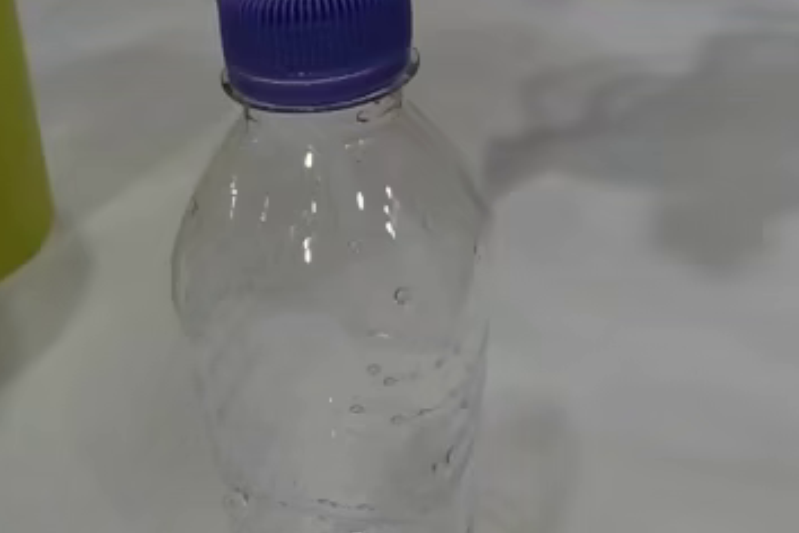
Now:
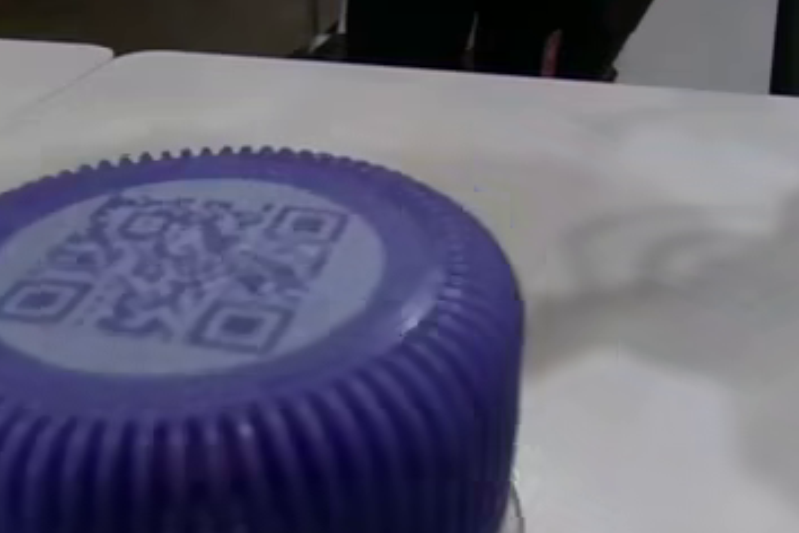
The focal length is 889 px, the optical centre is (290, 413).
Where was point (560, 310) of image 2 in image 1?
[515, 148]
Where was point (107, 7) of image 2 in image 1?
out of view
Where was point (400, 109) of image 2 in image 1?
out of view
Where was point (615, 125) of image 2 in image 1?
out of view
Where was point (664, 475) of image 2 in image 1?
[595, 257]
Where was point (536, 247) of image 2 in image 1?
[494, 101]
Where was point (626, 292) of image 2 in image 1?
[569, 129]
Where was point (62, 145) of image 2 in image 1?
[76, 52]
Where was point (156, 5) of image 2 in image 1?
out of view
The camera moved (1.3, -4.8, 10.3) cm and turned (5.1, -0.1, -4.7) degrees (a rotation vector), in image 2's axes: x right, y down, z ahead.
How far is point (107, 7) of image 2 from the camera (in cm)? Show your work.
Match in image 1: out of view, so can't triangulate
Depth ~ 338.7 cm
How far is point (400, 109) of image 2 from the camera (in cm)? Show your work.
Match in image 1: out of view, so can't triangulate
Depth ~ 65.2 cm
